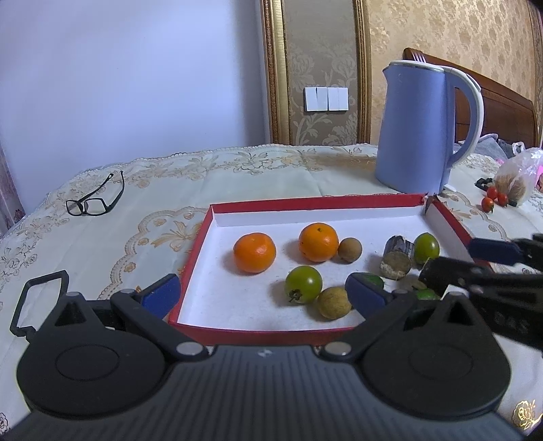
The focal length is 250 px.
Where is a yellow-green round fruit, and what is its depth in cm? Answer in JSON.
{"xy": [332, 302], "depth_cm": 19.3}
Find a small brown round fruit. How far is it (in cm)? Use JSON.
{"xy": [349, 250], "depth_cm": 25.3}
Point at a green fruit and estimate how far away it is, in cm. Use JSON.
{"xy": [304, 281], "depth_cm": 20.7}
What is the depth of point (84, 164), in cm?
82.3
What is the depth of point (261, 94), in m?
0.859
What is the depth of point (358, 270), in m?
0.250
